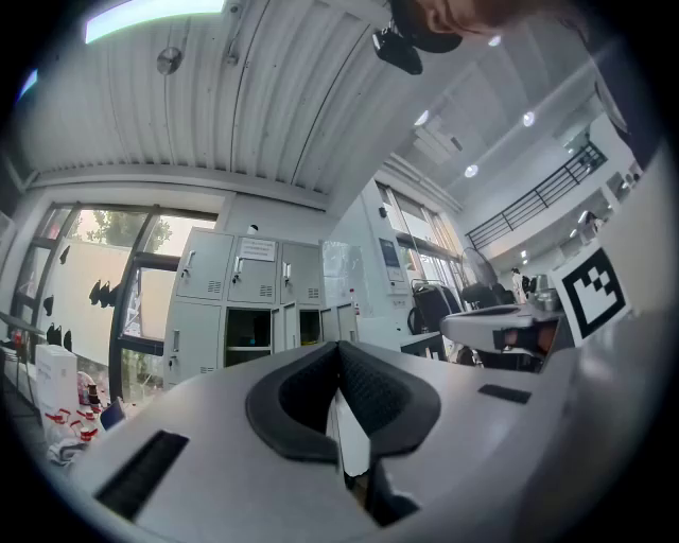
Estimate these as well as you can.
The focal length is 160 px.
How far into the scene is the spot at pixel (358, 288), counting from the camera?
Options: 0.79 metres | 1.27 metres
1.27 metres
Which has the lower depth value, the spot at pixel (475, 222) or the spot at pixel (410, 224)?
Options: the spot at pixel (475, 222) | the spot at pixel (410, 224)
the spot at pixel (410, 224)
Please tell me the depth of the spot at pixel (336, 125) as seen from the camera.
Options: 1.23 metres | 2.09 metres
1.23 metres
How far off is the spot at pixel (407, 162) from whoever took this picture?
Options: 2.13 metres | 3.75 metres | 1.21 metres
3.75 metres
Checking: how far is the spot at pixel (475, 222) from the spot at pixel (299, 250)?
Options: 1.47 metres | 0.69 metres | 6.70 metres | 3.14 metres
6.70 metres
